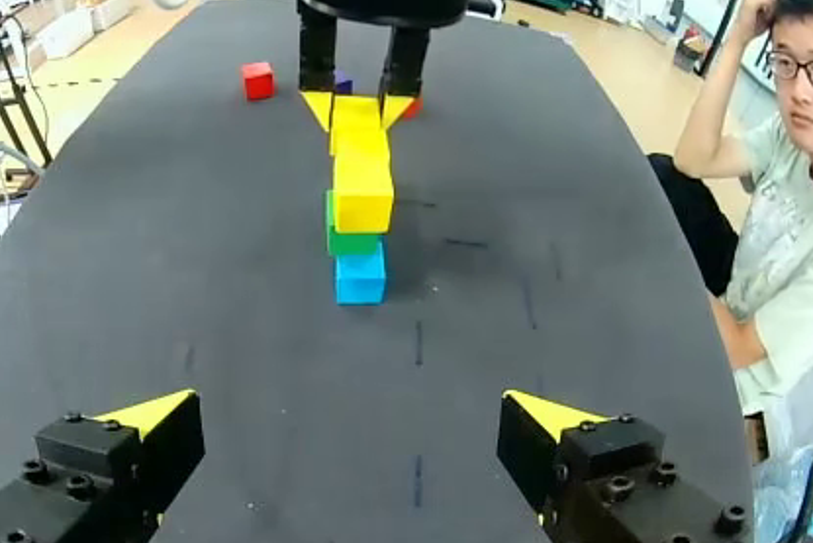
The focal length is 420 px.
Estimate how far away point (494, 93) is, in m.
0.459
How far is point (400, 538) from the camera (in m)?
0.185
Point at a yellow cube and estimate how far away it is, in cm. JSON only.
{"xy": [363, 177], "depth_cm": 22.0}
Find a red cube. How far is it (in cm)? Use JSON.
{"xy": [259, 75], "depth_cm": 40.1}
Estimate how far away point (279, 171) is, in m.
0.348
